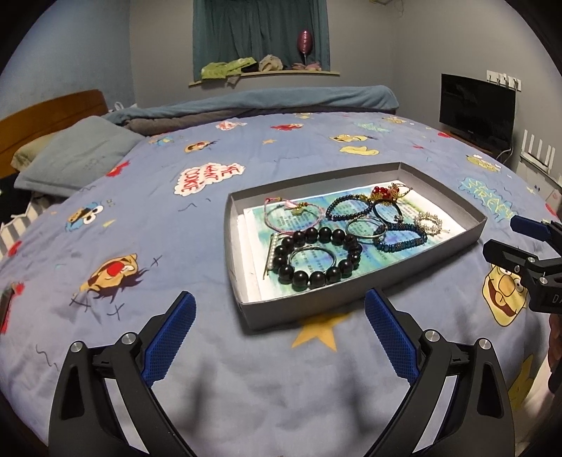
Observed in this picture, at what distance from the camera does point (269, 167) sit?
0.433 m

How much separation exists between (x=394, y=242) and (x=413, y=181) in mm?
156

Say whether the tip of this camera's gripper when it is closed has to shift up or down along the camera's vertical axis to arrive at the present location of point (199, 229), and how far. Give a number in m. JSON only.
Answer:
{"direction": "up", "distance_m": 0.039}

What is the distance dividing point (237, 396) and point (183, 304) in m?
0.088

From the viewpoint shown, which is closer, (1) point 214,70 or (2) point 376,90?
(2) point 376,90

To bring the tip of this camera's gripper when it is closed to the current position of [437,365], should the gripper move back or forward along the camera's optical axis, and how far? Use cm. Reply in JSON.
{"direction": "back", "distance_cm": 8.2}

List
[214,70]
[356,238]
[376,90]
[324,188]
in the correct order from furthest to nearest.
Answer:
[214,70]
[376,90]
[324,188]
[356,238]

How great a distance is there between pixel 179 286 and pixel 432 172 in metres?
0.498

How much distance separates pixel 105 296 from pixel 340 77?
8.668ft

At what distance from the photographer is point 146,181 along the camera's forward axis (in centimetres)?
44.5

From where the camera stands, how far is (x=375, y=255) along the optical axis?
20.7 cm

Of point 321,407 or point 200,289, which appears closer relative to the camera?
point 321,407

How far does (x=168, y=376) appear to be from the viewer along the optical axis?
0.123 meters

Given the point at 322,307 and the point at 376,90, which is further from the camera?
the point at 376,90

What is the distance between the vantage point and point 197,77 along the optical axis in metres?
1.700

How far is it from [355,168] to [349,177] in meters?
0.018

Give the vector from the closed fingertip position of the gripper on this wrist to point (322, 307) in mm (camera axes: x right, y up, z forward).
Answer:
(33, -24, 30)

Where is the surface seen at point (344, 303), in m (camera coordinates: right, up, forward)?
(0.052, -0.058, 0.166)

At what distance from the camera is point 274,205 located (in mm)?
307

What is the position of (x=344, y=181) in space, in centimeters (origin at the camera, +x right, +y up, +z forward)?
(9.8, 7.9, 31.8)

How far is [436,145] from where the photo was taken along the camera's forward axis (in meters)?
0.550

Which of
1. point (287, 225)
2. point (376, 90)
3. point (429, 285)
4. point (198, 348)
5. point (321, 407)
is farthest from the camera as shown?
point (376, 90)

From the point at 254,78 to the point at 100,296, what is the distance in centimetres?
236.1

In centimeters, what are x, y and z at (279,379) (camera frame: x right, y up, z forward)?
(-0.1, -10.6, 13.1)

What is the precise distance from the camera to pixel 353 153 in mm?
470

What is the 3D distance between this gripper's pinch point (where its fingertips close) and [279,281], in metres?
0.065

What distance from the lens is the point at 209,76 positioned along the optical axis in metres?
1.685
